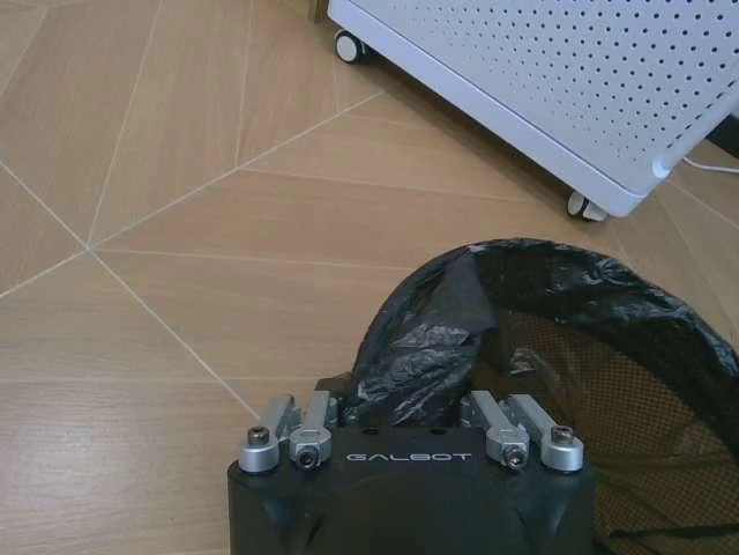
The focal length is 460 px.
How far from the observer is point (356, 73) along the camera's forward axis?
765 millimetres

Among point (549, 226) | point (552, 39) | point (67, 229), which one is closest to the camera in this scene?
point (67, 229)

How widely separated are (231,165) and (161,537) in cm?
41.8

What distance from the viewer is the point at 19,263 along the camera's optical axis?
1.448ft

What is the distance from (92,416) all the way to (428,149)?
21.84 inches

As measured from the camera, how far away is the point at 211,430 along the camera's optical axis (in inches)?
15.85

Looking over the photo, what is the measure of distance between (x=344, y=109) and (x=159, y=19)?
0.330m

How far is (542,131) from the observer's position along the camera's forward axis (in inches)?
24.39

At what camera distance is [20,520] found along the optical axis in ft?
1.097

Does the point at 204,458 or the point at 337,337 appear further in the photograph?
the point at 337,337

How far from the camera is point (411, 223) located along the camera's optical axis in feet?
1.989

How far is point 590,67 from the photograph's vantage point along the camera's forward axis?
0.538m

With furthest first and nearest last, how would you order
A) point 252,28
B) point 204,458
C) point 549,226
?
point 252,28 > point 549,226 > point 204,458

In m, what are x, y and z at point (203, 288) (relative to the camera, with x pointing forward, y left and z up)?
(0.477, 0.177, -0.003)

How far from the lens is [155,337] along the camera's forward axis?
436mm

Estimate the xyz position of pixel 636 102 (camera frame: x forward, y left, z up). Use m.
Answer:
(0.528, -0.311, 0.215)

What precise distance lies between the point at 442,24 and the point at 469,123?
17.6 cm

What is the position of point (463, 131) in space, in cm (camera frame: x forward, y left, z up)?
(74.4, -15.0, 25.3)

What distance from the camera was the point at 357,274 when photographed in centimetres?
54.0

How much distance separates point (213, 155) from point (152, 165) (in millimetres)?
74

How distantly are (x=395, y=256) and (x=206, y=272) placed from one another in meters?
0.224

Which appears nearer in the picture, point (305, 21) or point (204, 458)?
point (204, 458)

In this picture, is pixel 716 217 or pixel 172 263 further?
pixel 716 217
